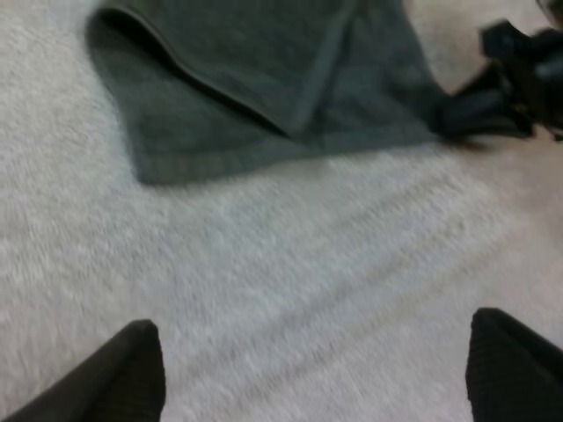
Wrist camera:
Find the towel and give the pixel.
x=265, y=71
At what distance from the camera does point x=198, y=160 appear (cm)? No need to be exact.
34 centimetres
Could you work out the distance between point x=296, y=191 and point x=335, y=266 (cm)? No need to be exact.
6 centimetres
